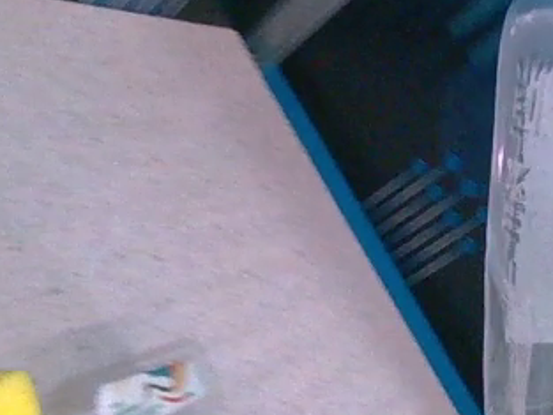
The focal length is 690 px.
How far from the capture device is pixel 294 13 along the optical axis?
0.87 metres

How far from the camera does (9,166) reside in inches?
20.82

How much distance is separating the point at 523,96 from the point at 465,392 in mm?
695

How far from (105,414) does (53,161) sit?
0.23 m

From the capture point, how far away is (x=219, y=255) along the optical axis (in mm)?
632

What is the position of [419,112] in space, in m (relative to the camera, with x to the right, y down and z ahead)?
(0.172, -0.115, 0.810)

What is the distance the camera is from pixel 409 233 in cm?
83.5

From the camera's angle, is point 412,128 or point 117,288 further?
point 412,128

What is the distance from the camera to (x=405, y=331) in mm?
772

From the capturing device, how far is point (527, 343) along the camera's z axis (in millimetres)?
175

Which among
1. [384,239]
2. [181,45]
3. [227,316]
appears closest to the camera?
[227,316]

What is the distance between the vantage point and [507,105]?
17.3cm

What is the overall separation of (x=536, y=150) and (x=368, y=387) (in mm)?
544

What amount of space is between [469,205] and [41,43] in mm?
480

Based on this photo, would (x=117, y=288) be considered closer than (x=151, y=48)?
Yes

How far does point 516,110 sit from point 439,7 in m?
0.66

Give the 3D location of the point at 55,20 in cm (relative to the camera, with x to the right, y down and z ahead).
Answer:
(-20.1, -17.3, 65.1)

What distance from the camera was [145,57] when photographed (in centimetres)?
71.7

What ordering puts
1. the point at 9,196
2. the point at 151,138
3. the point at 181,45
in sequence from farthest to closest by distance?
1. the point at 181,45
2. the point at 151,138
3. the point at 9,196

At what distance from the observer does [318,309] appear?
687 mm

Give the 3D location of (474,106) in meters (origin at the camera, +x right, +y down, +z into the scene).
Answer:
(0.228, -0.116, 0.768)

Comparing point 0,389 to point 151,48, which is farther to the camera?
point 151,48

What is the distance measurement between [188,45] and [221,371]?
15.31 inches
